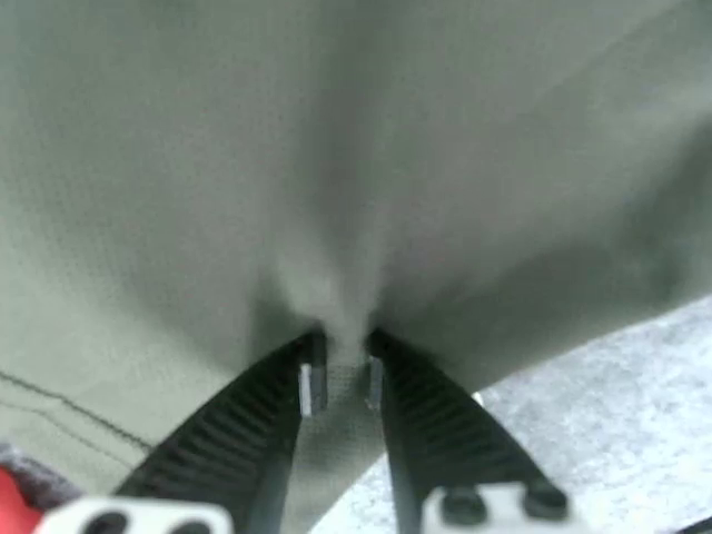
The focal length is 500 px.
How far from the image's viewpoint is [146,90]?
8.5 centimetres

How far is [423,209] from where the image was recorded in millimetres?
102

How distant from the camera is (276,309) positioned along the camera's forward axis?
0.11 metres

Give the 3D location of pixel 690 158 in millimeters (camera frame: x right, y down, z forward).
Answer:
(68, -22, 101)

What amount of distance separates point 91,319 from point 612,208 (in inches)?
4.49

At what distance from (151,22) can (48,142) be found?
0.03m

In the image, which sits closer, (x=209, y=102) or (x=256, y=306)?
(x=209, y=102)

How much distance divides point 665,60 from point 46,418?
15.7 cm

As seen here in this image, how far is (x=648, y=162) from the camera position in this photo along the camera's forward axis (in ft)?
0.33

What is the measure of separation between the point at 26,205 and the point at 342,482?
0.11 metres

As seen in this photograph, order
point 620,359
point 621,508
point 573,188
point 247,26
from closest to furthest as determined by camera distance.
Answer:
point 247,26
point 573,188
point 620,359
point 621,508

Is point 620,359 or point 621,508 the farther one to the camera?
point 621,508

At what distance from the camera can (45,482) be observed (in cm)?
13.8

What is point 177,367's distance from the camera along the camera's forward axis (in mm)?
118

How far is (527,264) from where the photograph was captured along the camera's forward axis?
0.11m

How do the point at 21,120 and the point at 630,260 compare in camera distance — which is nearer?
the point at 21,120

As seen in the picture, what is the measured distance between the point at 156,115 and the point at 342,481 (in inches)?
4.57

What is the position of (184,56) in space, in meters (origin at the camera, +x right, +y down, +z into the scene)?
(-0.027, -0.034, 0.081)

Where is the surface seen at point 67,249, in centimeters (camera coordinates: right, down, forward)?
(-5.7, -0.3, 10.0)

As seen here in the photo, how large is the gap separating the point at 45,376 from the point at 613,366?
142mm

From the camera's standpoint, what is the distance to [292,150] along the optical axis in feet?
0.31

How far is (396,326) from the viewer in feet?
0.39

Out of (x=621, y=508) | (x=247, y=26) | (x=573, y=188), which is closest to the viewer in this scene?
(x=247, y=26)
